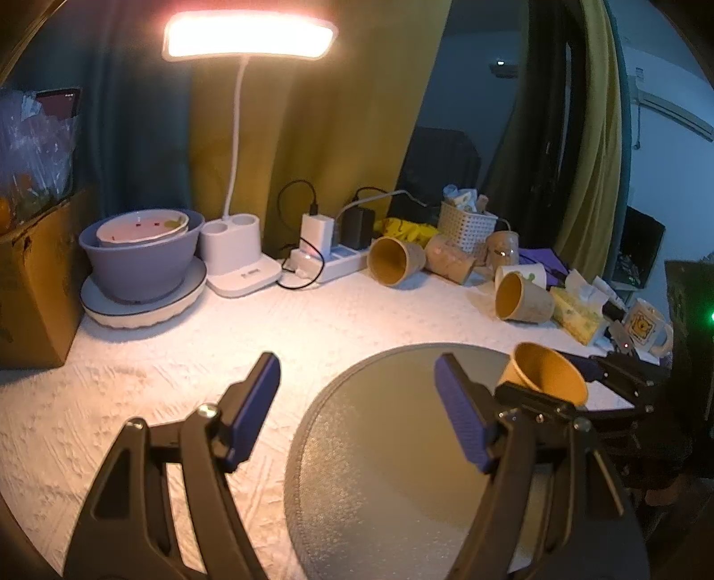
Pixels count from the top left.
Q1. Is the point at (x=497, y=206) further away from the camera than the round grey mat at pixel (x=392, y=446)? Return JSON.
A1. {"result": true}

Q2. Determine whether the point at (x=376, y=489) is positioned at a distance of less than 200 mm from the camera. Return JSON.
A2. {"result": true}

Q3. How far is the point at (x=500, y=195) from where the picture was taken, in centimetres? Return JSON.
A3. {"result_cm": 107.5}

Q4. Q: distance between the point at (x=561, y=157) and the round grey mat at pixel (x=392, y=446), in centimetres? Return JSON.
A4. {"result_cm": 122.2}

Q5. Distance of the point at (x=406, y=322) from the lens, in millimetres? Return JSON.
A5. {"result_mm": 333}

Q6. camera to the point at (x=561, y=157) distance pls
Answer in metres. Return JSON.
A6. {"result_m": 0.791}

